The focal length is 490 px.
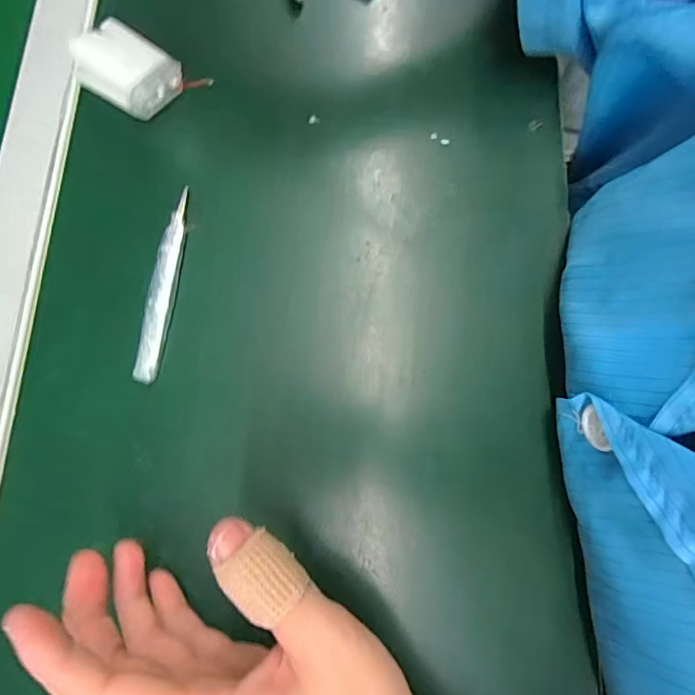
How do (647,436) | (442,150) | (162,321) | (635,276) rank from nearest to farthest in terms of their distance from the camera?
1. (647,436)
2. (635,276)
3. (162,321)
4. (442,150)

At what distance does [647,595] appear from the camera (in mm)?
183

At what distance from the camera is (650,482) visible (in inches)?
7.03

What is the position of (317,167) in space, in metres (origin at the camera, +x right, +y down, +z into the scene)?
(-0.024, -0.145, 0.394)

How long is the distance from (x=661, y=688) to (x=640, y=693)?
0.01m

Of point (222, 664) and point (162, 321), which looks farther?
point (162, 321)

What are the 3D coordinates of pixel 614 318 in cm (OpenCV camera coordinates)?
(11.6, -1.3, 21.3)

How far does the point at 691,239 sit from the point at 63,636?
261mm

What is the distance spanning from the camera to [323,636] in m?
0.17

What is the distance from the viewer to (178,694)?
15.8 centimetres

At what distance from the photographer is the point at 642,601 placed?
185 millimetres

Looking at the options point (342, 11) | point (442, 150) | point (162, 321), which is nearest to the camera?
point (162, 321)

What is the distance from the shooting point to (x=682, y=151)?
188mm

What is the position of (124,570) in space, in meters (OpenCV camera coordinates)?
(-0.095, 0.095, 0.208)

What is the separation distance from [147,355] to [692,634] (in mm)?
260

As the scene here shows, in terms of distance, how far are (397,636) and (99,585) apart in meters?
0.15

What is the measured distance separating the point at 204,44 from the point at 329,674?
0.37 m

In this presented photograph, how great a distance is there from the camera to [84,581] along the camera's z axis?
0.616 ft

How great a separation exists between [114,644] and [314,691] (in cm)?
8.1

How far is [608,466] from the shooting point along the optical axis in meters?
0.20

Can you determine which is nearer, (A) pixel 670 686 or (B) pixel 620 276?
(A) pixel 670 686

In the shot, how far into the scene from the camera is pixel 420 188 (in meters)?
0.29

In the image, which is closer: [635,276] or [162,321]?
[635,276]
